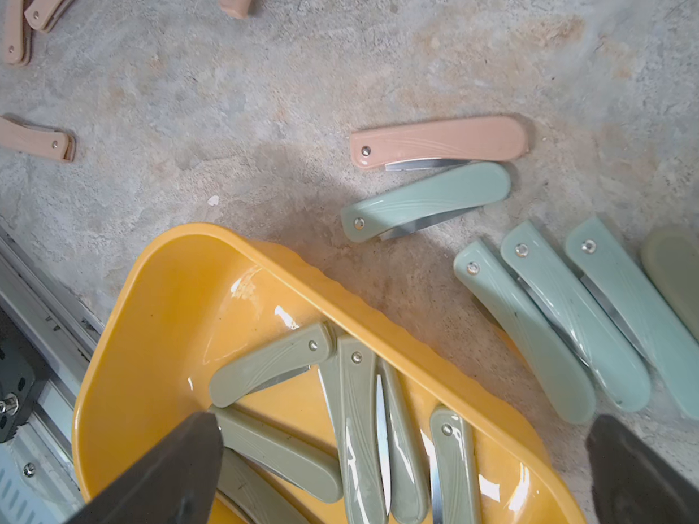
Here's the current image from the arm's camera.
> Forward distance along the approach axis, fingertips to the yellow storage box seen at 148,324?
about 10.4 centimeters
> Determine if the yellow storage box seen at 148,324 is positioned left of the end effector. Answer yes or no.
yes
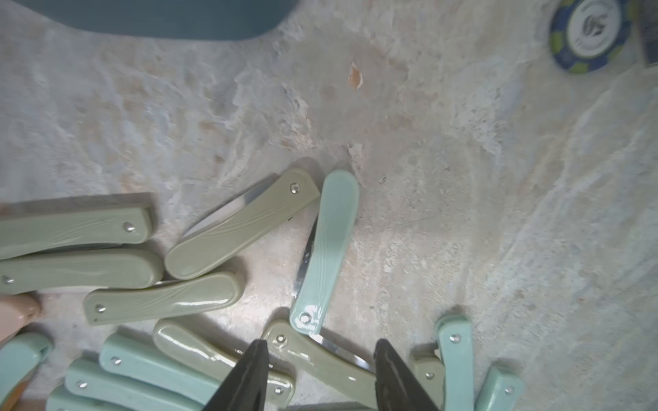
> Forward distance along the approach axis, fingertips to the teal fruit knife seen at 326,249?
about 5.7 centimeters
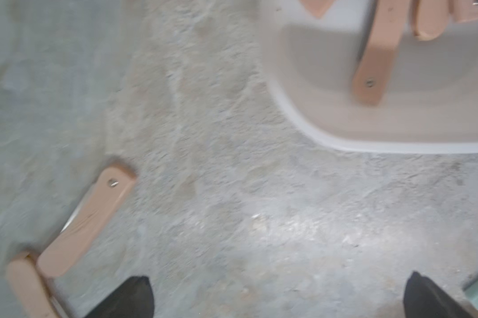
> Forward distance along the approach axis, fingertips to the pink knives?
about 12.4 centimeters
